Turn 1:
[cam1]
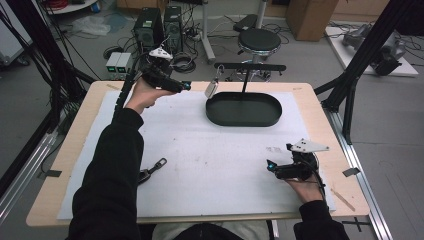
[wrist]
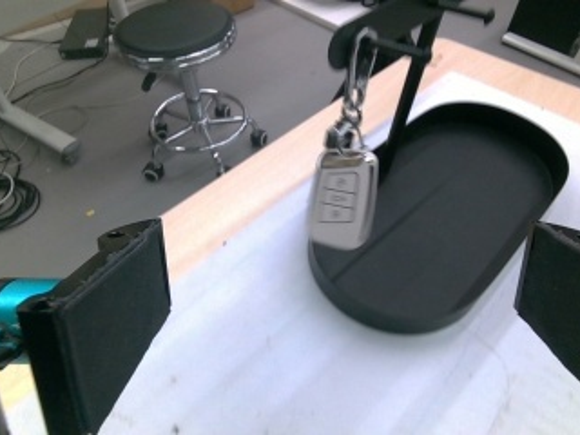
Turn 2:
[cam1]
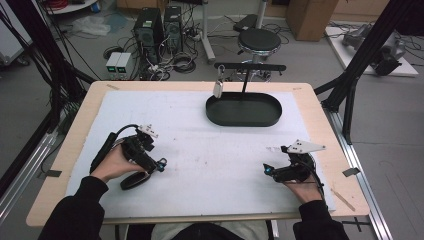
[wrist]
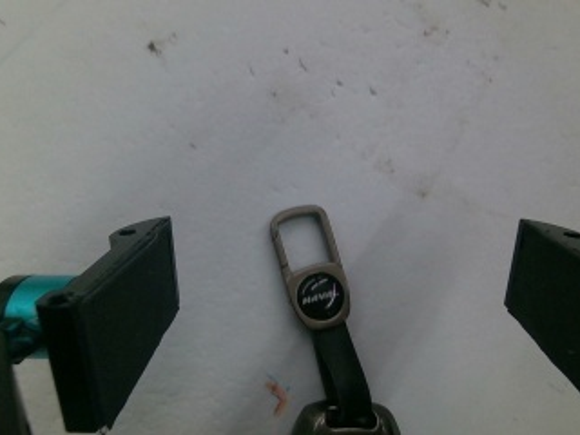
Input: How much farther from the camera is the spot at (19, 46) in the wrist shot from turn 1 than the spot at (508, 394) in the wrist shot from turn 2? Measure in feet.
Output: 5.6 ft
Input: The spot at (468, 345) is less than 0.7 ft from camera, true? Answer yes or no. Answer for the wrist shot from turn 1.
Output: No
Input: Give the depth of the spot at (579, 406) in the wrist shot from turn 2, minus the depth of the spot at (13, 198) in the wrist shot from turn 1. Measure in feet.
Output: -3.6 ft
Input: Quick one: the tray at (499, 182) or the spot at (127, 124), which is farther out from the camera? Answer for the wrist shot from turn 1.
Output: The spot at (127, 124)
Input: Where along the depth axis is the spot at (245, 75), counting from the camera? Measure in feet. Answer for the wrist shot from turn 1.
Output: Approximately 5.5 ft
